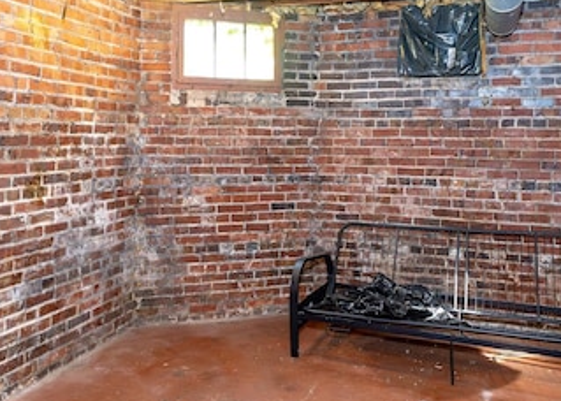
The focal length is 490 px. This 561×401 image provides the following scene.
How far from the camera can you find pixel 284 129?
398cm

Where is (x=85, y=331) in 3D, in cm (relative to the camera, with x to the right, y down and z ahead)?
(-131, 87, 345)

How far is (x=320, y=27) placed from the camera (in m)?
3.99

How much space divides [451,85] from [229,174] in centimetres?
186

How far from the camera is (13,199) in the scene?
2.81 metres

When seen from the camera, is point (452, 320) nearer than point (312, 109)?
Yes

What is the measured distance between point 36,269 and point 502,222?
3167 millimetres

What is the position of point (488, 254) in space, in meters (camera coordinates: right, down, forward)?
(1.56, 0.39, 3.68)

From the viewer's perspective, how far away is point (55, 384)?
3074 mm

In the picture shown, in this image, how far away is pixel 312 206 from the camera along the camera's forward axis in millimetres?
4103

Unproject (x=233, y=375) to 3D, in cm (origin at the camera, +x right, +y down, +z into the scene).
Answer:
(-28, 105, 311)

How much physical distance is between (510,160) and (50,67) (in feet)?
10.5

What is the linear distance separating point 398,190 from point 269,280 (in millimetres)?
1270

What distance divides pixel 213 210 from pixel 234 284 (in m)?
0.62

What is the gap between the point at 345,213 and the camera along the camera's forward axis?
4045 mm

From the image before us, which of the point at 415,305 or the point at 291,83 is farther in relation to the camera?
the point at 291,83

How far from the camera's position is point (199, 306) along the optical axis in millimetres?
4001

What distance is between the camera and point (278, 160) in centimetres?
400

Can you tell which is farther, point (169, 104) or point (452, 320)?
point (169, 104)

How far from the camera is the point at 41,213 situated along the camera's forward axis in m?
3.01

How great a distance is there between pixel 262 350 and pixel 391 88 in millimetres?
2185
